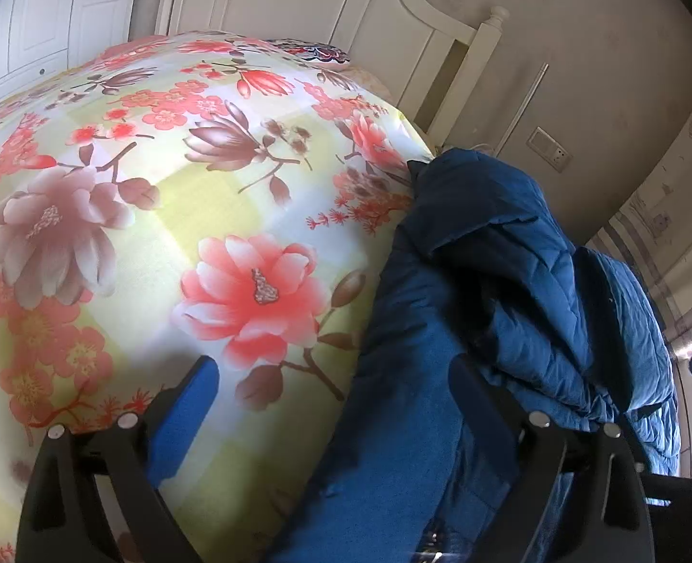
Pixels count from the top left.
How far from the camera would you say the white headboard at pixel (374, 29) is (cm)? 72.0
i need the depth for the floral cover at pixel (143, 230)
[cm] 11.4
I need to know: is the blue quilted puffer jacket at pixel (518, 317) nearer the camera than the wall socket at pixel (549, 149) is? yes
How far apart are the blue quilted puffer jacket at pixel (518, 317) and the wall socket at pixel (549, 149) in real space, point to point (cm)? 101.9
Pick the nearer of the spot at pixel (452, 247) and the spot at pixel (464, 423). spot at pixel (464, 423)
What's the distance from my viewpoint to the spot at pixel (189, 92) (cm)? 16.0
